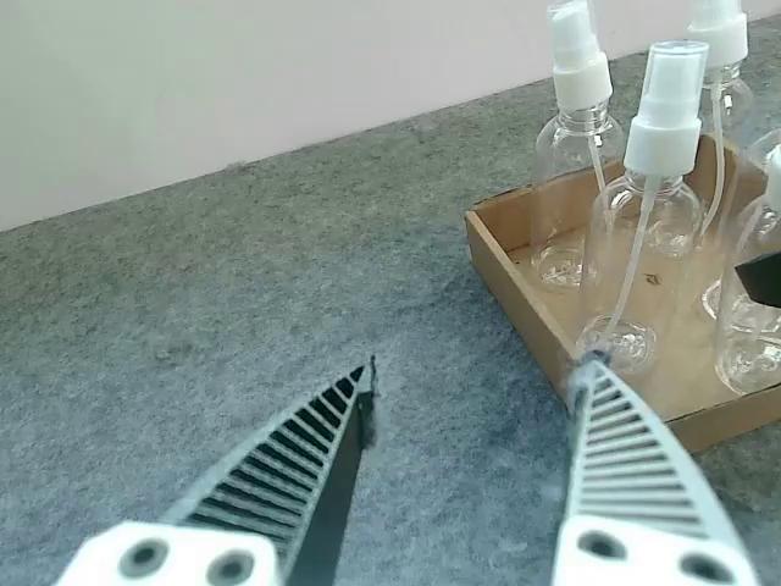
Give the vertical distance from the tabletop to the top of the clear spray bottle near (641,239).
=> ~14.5 centimetres
